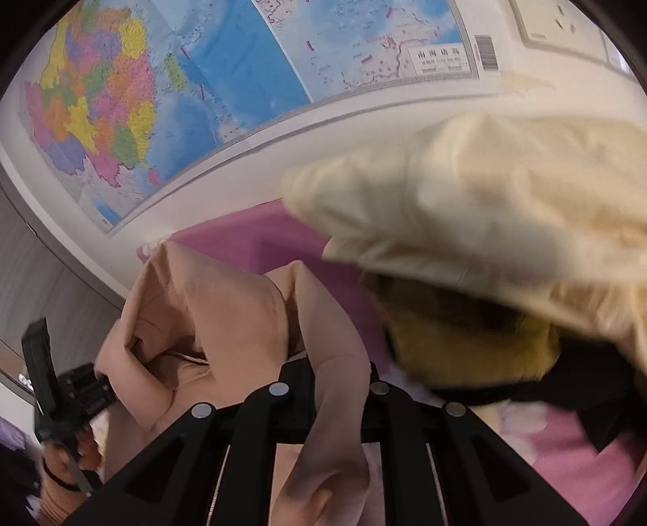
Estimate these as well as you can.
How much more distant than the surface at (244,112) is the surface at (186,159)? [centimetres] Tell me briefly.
Roughly 7 cm farther from the camera.
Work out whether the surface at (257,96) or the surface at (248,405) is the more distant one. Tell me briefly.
the surface at (257,96)
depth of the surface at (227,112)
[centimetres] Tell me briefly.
Maybe 23 cm.
